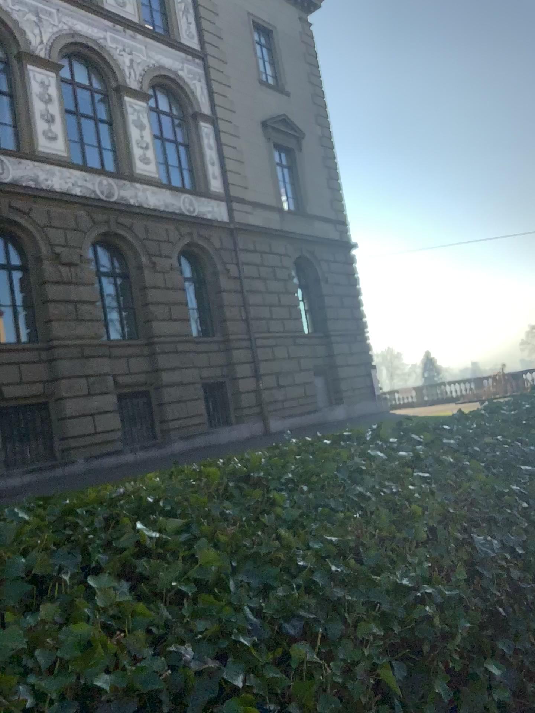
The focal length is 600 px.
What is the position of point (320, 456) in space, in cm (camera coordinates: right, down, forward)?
(19, 38, 208)

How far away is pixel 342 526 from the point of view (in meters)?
1.56

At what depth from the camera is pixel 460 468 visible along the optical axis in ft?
7.42

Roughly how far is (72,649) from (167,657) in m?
0.15

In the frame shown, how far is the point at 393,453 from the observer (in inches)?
87.7

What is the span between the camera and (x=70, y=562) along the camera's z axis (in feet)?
3.81

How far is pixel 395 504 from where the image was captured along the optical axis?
1.81m

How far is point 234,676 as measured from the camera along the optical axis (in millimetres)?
994

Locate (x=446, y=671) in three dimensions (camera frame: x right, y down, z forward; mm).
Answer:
(426, 765, 1417)

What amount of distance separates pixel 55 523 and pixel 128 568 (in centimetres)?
22

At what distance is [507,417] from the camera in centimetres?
313

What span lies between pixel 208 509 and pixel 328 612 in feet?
1.30

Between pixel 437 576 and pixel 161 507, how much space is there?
0.74 meters

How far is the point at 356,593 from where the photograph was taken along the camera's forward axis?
4.32 ft

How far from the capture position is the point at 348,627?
1.20m

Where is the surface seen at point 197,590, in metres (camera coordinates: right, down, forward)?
(-0.14, 0.50, 1.23)
